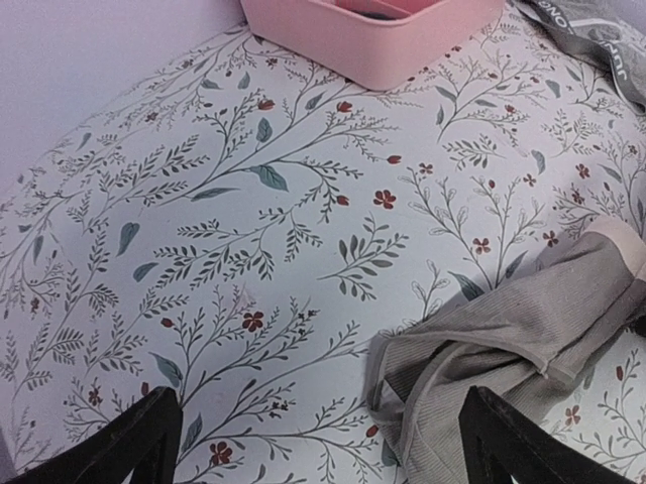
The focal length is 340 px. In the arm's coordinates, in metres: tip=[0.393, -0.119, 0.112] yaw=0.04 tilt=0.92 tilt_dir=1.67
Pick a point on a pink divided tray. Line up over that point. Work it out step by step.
Pink divided tray: pixel (378, 54)
Where the gripper would land: (334, 405)
Offset right in the picture: about 0.044 m
Offset up in the picture: about 0.258 m
Picture right, in the arm's axes = (cos(yaw), sin(yaw)) = (cos(0.04), sin(0.04)) = (0.999, 0.040)
Picture up, in the arm's axes = (-sin(yaw), cos(yaw)) = (-0.040, 0.999)
Move = offset right * picture right + offset up * picture up = 0.044 * (0.999, 0.040) + 0.258 * (-0.040, 0.999) = (0.034, 0.260) m
Target = tip + move = (0.393, -0.119) + (0.034, 0.260) = (0.427, 0.141) m
Distance to move = sqrt(0.034^2 + 0.260^2) = 0.262 m
Lined up before moving (within 0.02 m)? 0.262 >= 0.02, so no
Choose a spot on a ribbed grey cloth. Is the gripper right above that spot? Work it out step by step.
Ribbed grey cloth: pixel (526, 342)
Where the gripper would land: (334, 405)
Offset right in the picture: about 0.116 m
Offset up in the picture: about 0.026 m
Picture right, in the arm's axes = (cos(yaw), sin(yaw)) = (cos(0.04), sin(0.04)) = (0.999, 0.040)
Picture up, in the arm's axes = (-sin(yaw), cos(yaw)) = (-0.040, 0.999)
Move = offset right * picture right + offset up * picture up = 0.116 * (0.999, 0.040) + 0.026 * (-0.040, 0.999) = (0.115, 0.031) m
Target = tip + move = (0.393, -0.119) + (0.115, 0.031) = (0.508, -0.088) m
Distance to move = sqrt(0.115^2 + 0.031^2) = 0.119 m
Lined up (within 0.02 m)? 0.119 >= 0.02, so no
